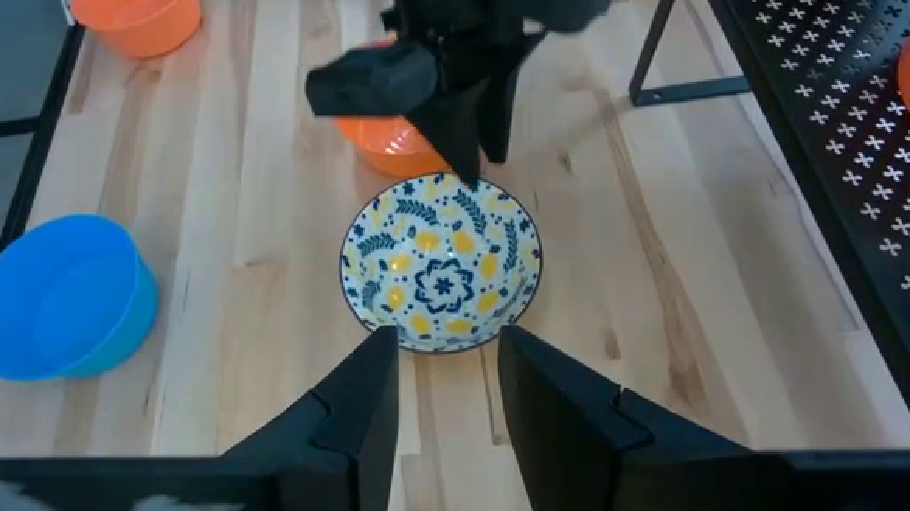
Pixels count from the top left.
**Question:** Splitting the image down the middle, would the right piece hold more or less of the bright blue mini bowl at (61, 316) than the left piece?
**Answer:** less

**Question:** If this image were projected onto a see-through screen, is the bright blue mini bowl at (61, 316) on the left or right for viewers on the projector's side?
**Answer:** left

